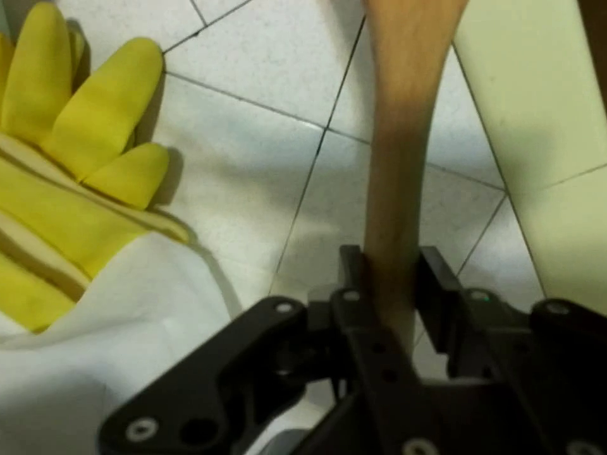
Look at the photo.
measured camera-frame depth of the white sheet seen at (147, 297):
12 inches
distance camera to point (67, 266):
12 inches
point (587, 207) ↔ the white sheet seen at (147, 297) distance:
11 inches
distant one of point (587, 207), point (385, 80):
point (587, 207)
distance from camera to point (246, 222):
12 inches
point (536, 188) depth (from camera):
10 inches
